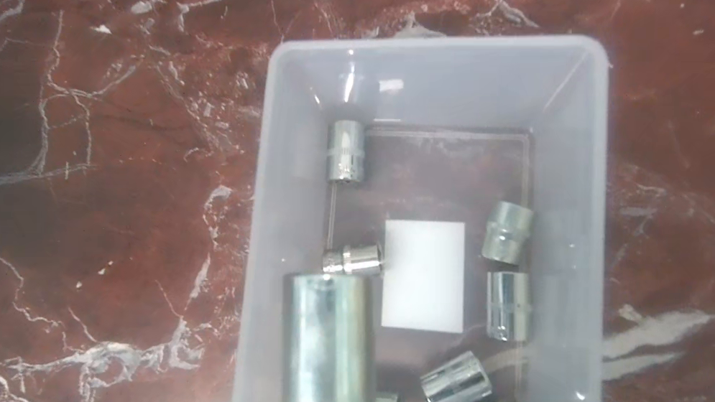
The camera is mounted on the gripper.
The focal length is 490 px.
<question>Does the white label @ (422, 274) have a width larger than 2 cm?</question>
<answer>yep</answer>
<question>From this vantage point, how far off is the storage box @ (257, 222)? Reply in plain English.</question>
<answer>The z-distance from the camera to the storage box @ (257, 222) is 16.5 cm.</answer>
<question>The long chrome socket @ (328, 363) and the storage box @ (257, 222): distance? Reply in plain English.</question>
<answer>From the long chrome socket @ (328, 363) to the storage box @ (257, 222) it is 8.9 cm.</answer>
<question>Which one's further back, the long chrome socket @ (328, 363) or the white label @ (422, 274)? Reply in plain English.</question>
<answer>From the camera's viewpoint, the farther of the long chrome socket @ (328, 363) and the white label @ (422, 274) is the white label.</answer>
